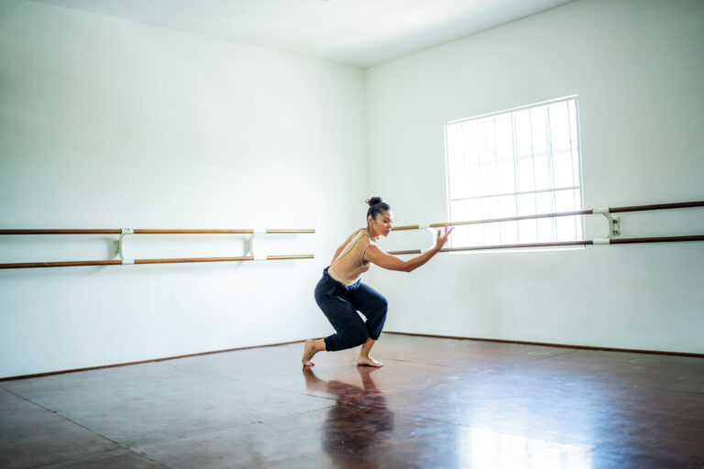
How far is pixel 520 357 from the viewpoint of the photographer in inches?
169

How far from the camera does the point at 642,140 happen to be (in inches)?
174

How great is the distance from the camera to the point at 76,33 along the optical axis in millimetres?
4621

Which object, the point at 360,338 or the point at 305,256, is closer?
the point at 360,338

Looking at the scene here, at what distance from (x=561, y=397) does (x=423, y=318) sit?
2.85 meters

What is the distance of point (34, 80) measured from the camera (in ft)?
14.5

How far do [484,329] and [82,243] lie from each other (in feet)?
11.0

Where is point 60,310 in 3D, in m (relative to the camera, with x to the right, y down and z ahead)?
(-2.11, 0.55, 4.41)

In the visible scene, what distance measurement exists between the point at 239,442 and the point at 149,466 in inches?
14.9

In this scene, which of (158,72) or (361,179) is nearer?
(158,72)

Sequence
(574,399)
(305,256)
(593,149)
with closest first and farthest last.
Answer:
1. (574,399)
2. (593,149)
3. (305,256)

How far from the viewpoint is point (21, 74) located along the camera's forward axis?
436 centimetres

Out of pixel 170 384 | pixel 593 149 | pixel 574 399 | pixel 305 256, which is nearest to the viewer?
pixel 574 399

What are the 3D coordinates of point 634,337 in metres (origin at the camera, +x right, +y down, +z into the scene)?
(2.06, 0.75, 4.42)

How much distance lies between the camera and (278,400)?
10.4 ft

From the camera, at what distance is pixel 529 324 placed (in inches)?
198

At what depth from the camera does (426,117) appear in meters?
5.91

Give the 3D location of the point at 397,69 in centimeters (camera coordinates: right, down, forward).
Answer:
(46, -169, 622)

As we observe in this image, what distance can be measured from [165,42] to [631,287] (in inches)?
164

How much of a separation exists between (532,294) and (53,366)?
371 cm

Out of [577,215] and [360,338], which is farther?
[577,215]

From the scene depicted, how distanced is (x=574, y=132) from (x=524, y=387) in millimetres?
2426

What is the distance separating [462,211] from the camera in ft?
18.6
